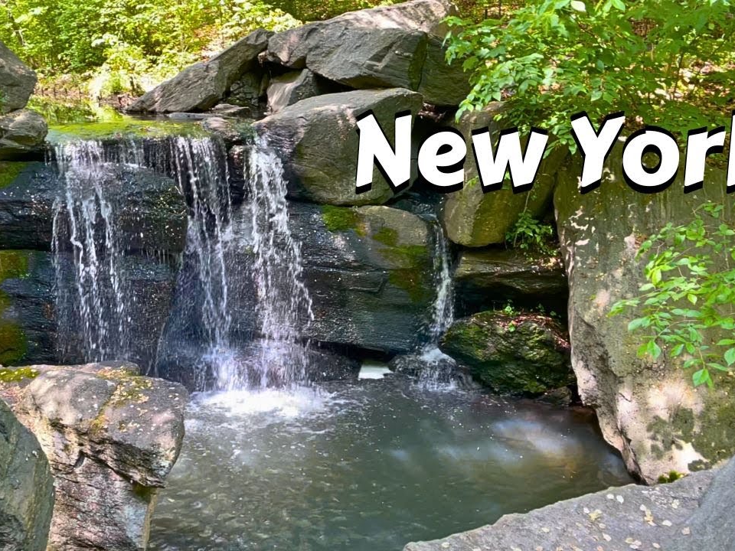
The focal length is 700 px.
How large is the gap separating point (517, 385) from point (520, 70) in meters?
2.95

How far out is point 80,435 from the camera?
12.8 ft

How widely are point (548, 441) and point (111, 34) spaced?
9777mm

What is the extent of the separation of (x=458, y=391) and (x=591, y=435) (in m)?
1.35

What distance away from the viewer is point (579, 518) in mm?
2571

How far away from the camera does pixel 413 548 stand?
2.40 meters

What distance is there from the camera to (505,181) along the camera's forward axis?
21.6ft

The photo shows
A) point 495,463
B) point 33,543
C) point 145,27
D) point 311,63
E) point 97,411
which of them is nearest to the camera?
point 33,543

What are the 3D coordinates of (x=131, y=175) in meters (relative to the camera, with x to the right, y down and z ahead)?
(-2.17, -0.92, 6.35)

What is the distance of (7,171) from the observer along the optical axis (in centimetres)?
613

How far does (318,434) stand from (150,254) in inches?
89.2

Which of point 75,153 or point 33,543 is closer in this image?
point 33,543

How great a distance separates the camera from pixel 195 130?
23.9 feet

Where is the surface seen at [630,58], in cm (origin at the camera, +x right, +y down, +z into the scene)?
(188, -156, 509)

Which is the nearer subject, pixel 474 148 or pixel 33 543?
pixel 33 543

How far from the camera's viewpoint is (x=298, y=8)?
488 inches

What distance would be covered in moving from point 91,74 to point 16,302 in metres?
6.50

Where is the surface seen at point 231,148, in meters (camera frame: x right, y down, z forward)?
(-1.39, -1.30, 7.09)

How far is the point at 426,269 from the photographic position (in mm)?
7075

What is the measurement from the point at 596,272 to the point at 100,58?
9.75 m

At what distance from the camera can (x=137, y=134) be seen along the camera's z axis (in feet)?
22.4

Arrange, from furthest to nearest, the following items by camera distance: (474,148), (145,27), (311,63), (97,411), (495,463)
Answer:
1. (145,27)
2. (311,63)
3. (474,148)
4. (495,463)
5. (97,411)
